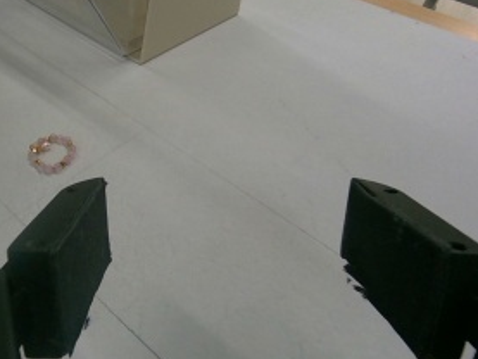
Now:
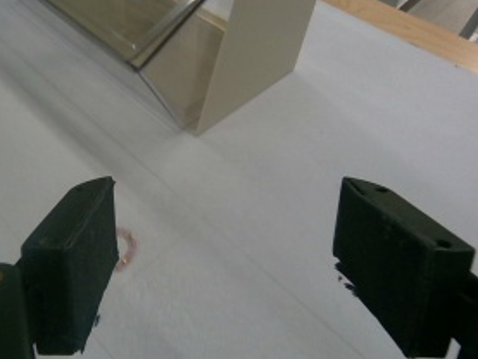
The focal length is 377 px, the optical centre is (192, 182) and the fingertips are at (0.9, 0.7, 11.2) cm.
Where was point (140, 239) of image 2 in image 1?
[80, 145]
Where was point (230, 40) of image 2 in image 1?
out of view
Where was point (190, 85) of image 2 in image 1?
[131, 22]
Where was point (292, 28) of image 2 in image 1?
out of view
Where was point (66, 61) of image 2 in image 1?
[9, 8]
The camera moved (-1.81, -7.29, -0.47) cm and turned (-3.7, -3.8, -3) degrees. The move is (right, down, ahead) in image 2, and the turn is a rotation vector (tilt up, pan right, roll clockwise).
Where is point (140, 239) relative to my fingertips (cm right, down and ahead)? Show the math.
Same point in image 1: (80, 145)
Lens distortion: small
With the camera's turn undone = (80, 145) rotated by (3.7, 3.8, 3) degrees = (109, 116)
Parallax in y = 116 - 239 = -123 px
Pixels from centre = 116 - 182 = -66 px
Depth = (focal length * move down - pixels from centre * move ahead) / parallax = (377 * (-7.29) - (-66) * (-0.47)) / (-123) = (-2748.33 - 31.02) / (-123) = -2779.35 / (-123) = 22.6 cm
Right of the camera = (x - centre x) * depth / focal length = (140 - 192) * 22.6 / 377 = -3.1 cm
Down from the camera = (y - centre y) * depth / focal length = (239 - 182) * 22.6 / 377 = 3.4 cm
From the fingertips = (right, down, depth) - fingertips = (-3.1, 3.4, 22.6) - (0.9, 0.7, 11.2) = (-4.0, 2.7, 11.4) cm
If I closed now, would that point be between the fingertips? no
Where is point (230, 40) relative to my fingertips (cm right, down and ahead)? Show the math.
Same point in image 1: out of view, so can't triangulate
Depth by eye ~ 23.6 cm
Right of the camera = (x - centre x) * depth / focal length = (230 - 192) * 23.6 / 377 = 2.4 cm
Down from the camera = (y - centre y) * depth / focal length = (40 - 182) * 23.6 / 377 = -8.9 cm
From the fingertips = (right, down, depth) - fingertips = (2.4, -8.9, 23.6) - (0.9, 0.7, 11.2) = (1.5, -9.6, 12.4) cm
If I closed now, would that point be between the fingertips? no
